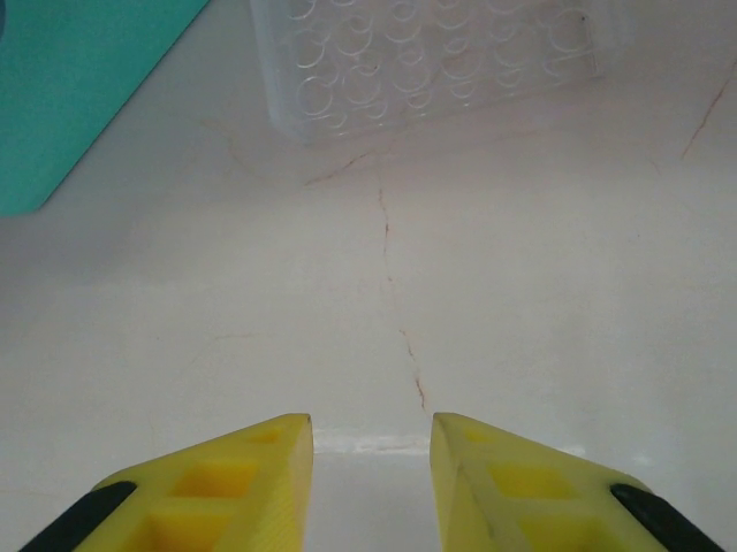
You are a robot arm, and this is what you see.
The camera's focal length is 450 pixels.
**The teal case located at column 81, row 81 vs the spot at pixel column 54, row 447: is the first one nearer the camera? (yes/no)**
Yes

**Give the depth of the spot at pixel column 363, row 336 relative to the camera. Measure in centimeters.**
21.2

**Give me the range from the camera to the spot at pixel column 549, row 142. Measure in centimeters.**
18.9

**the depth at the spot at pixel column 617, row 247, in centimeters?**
18.5

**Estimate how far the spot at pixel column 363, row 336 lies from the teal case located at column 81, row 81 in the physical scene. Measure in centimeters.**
17.0

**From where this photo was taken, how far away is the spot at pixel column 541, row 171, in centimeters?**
19.0

